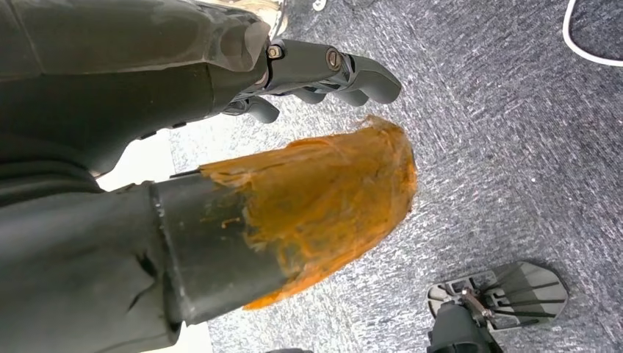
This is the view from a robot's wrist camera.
> The spot at pixel (x=562, y=281) is how far from the camera (centimetres)? Roughly is fine. Just the number.
51
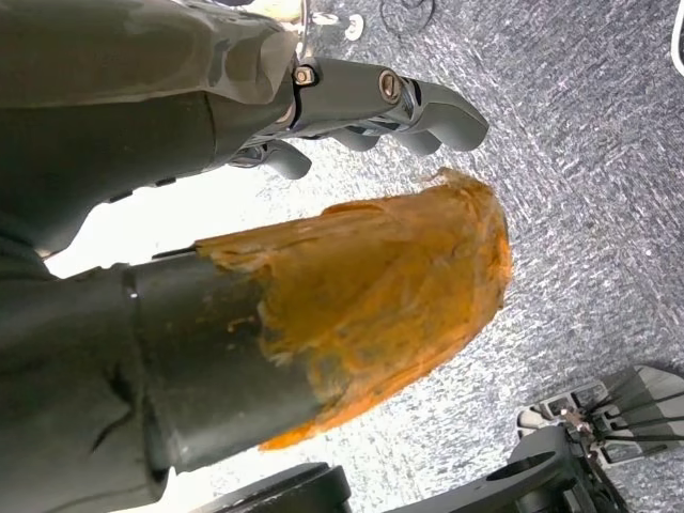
> The spot at pixel (x=543, y=29) is how far from the camera (centimetres)? Roughly is fine. Just the number.
66
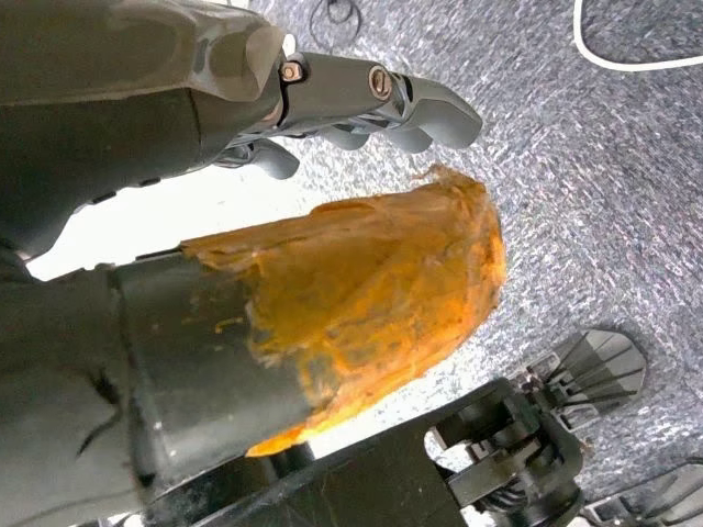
> The spot at pixel (x=405, y=27) is how far from the camera (centimetres)? Roughly is fine. Just the number.
80
